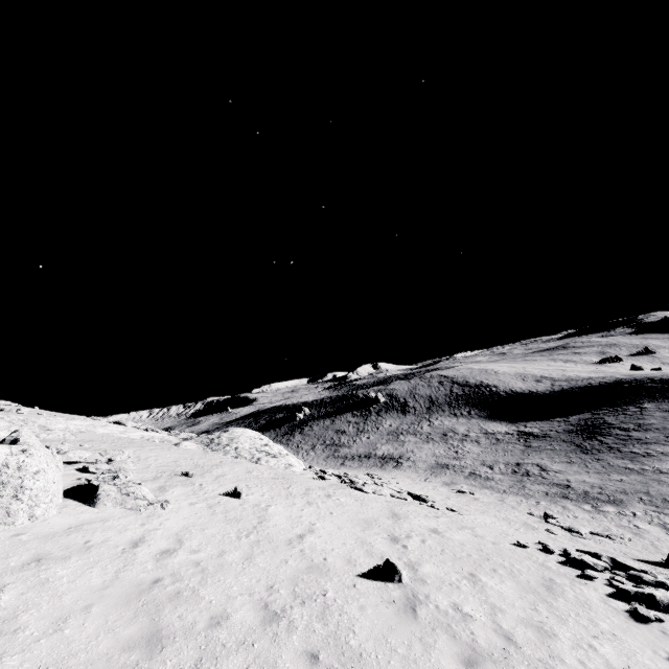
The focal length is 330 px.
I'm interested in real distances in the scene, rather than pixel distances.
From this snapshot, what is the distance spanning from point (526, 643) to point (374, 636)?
3229 mm

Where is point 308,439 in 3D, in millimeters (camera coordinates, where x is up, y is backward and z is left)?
(-24222, -77125, 5905)

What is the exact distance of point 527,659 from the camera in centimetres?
650

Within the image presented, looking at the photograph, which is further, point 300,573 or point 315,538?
point 315,538

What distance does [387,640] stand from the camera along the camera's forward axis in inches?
260

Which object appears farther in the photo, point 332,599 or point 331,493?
point 331,493

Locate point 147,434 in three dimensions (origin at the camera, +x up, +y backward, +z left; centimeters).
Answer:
(-789, -2642, 1474)

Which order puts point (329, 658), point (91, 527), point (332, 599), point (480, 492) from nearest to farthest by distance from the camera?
point (329, 658) < point (332, 599) < point (91, 527) < point (480, 492)

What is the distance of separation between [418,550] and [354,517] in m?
3.27

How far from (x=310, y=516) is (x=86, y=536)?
7345mm

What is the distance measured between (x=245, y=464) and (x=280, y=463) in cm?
292

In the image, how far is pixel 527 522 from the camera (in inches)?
836

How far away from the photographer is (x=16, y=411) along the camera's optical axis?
27.9m

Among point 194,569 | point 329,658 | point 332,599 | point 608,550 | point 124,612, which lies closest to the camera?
point 329,658

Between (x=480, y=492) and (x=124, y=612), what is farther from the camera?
(x=480, y=492)

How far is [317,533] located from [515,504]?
22190 millimetres

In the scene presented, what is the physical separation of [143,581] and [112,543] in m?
2.27

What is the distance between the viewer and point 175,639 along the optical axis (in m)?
6.14

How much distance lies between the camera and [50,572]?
755 cm

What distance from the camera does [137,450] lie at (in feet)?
67.5

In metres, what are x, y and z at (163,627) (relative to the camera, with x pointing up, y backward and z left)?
(-5.59, -6.38, 3.26)

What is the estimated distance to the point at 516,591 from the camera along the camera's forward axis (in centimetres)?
919

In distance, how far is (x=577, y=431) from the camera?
1948 inches
